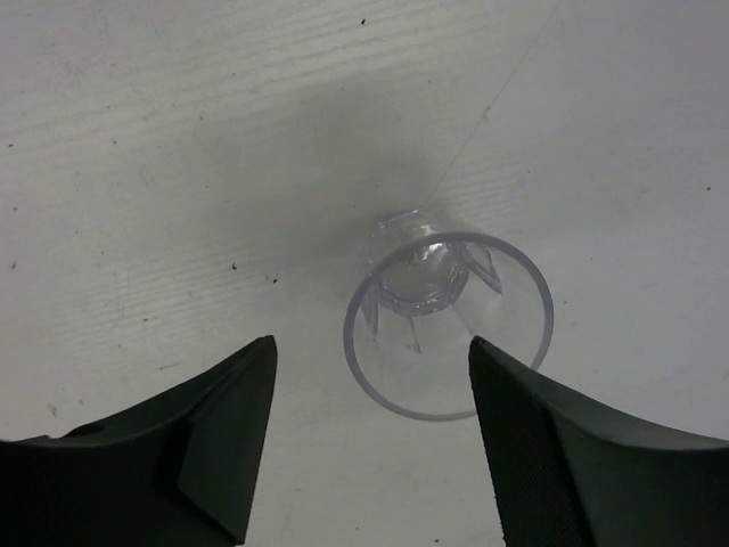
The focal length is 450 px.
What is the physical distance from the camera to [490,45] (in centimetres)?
17.1

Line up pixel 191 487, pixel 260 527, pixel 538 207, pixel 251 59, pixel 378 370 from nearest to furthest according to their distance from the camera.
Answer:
pixel 191 487
pixel 251 59
pixel 538 207
pixel 378 370
pixel 260 527

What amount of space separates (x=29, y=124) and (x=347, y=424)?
0.189m

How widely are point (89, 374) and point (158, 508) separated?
170mm

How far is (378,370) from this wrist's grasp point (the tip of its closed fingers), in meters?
0.075

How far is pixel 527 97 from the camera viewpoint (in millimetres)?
179

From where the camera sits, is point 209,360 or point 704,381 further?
point 704,381

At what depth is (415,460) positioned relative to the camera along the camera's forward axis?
0.798 feet

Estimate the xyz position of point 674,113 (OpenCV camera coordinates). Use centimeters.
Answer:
(12.6, -7.0, 18.5)

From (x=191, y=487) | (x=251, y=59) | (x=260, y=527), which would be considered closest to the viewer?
(x=191, y=487)

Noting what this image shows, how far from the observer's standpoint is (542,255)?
204 mm

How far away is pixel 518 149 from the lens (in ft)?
0.611

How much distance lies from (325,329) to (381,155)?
83mm

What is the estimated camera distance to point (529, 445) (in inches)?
3.76

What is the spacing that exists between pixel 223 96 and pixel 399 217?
3.31 inches

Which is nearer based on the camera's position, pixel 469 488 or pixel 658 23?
pixel 658 23

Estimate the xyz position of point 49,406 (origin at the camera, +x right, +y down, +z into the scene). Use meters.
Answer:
(-0.157, 0.061, 0.214)

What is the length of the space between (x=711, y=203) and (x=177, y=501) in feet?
0.778

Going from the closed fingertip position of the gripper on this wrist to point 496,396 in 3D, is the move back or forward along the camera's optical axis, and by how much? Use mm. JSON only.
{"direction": "back", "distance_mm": 27}

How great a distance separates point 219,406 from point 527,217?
6.02 inches

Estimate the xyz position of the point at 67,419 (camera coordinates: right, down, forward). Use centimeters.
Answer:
(-15.0, 6.8, 21.7)

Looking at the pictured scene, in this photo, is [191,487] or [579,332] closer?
[191,487]

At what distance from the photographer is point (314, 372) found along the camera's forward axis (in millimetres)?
218

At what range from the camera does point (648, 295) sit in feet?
0.710

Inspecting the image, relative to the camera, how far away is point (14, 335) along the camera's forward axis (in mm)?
199

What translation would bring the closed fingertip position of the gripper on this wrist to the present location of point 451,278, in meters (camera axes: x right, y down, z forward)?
(0.037, -0.019, 0.056)

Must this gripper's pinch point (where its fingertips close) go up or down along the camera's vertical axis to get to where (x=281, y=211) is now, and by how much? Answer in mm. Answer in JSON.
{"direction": "up", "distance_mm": 47}
